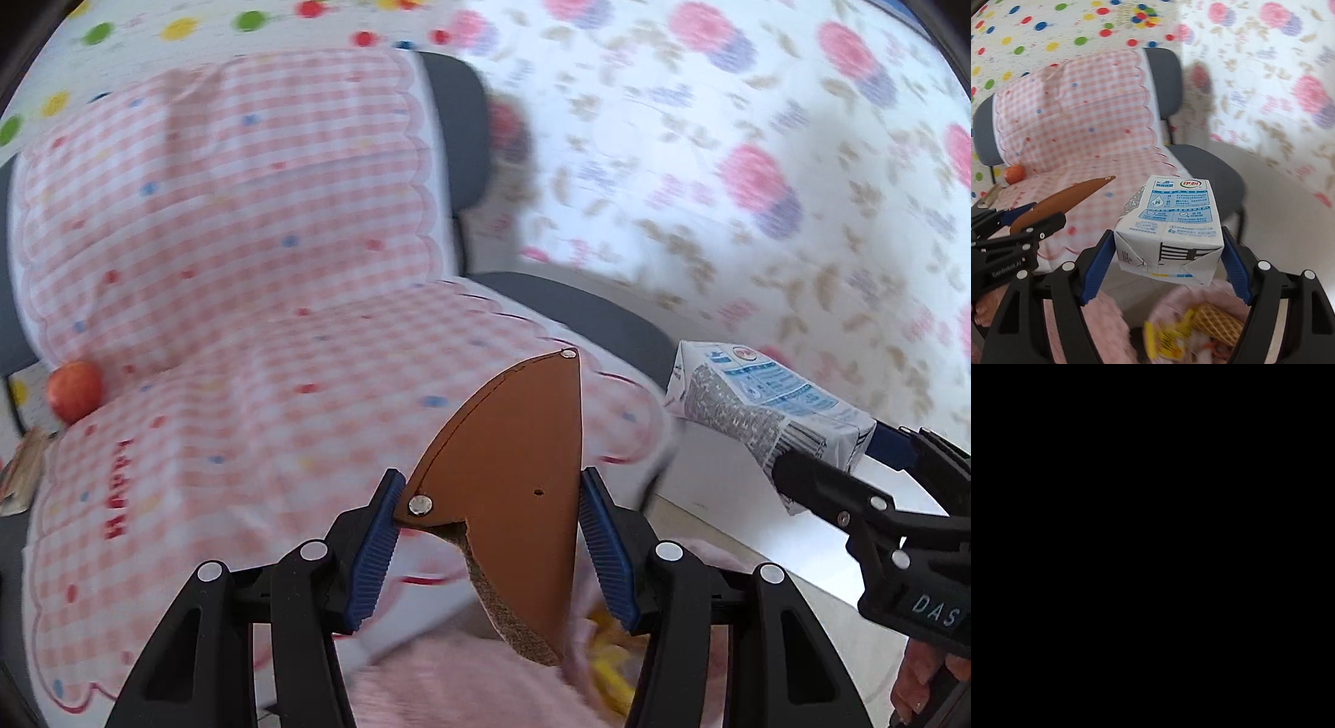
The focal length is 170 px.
sensor-to-pink fluffy bin near <1193, 303> distance	35.6 centimeters
point <1215, 165> z-depth	38.3 centimeters
deeper of the milk carton near <1170, 230> and the chair near <1205, 165>	The chair
depth reading for point <1136, 166>	43.2 centimeters
the milk carton near <1170, 230> / the chair near <1205, 165> distance	31.1 centimeters
point <1123, 299> farther than point <1072, 227> by	28.8 centimeters
farther item, point <1247, 254> vs point <1275, 234>	Point <1275, 234>
measured depth of point <1168, 85>	49.2 centimeters
